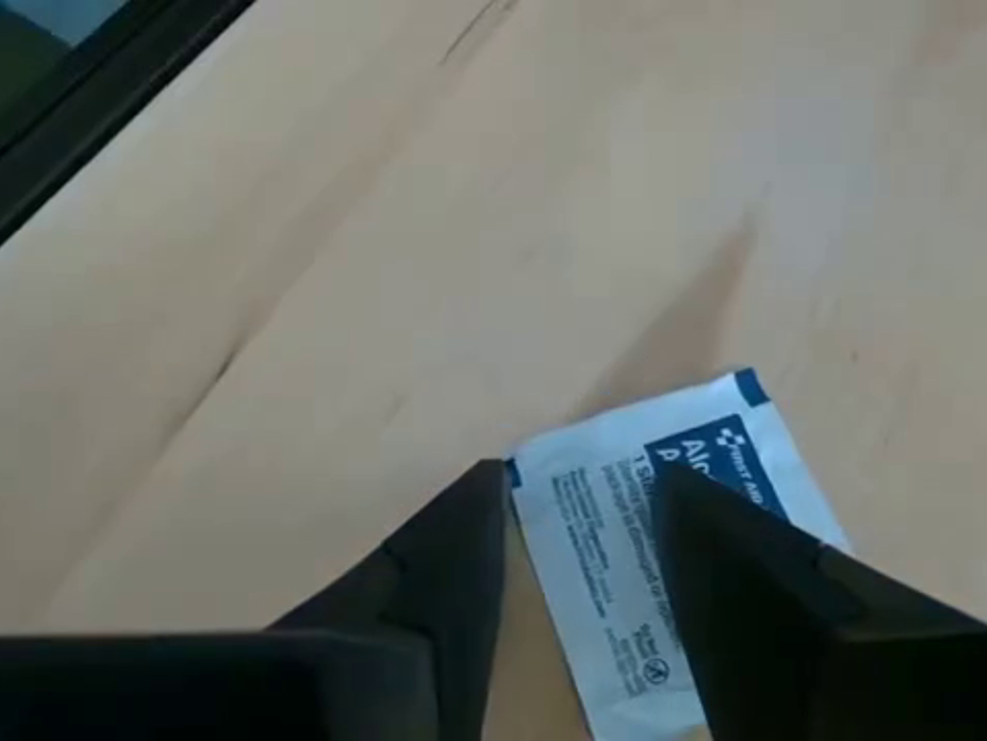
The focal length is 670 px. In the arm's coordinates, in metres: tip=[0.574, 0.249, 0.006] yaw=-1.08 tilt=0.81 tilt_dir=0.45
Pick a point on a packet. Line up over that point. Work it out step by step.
Packet: pixel (554, 513)
Where the gripper would land: (588, 482)
Gap right in the image: about -0.006 m
Gap up in the image: about -0.005 m
Image right, in the arm's axes = (cos(yaw), sin(yaw)) = (cos(-1.08), sin(-1.08)) = (0.471, -0.882)
Image up, in the arm's axes = (-sin(yaw), cos(yaw)) = (0.882, 0.471)
Move = gap right * image right + gap up * image up = -0.006 * (0.471, -0.882) + (-0.005) * (0.882, 0.471) = (-0.007, 0.003) m
New position = tip + move = (0.574, 0.249) + (-0.007, 0.003) = (0.567, 0.252) m
Distance to move = sqrt((-0.007)^2 + 0.003^2) = 0.008 m
Lined up to begin with (within 0.02 m)? 0.008 < 0.02, so yes
